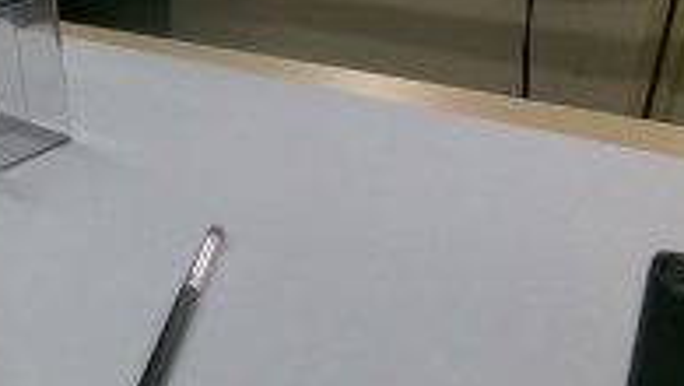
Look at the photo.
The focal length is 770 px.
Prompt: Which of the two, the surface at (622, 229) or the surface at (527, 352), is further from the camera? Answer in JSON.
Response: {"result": "surface at (622, 229)"}

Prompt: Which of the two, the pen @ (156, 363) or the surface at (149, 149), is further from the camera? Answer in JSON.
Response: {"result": "surface at (149, 149)"}

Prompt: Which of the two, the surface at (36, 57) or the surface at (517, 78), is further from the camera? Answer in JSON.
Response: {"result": "surface at (517, 78)"}

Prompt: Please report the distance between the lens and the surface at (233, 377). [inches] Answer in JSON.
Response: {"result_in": 10}

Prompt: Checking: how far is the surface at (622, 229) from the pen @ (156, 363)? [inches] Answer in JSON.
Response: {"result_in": 8}

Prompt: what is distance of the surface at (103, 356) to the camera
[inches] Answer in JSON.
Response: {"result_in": 10}

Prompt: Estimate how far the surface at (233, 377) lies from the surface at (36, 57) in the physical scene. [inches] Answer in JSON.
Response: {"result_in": 9}

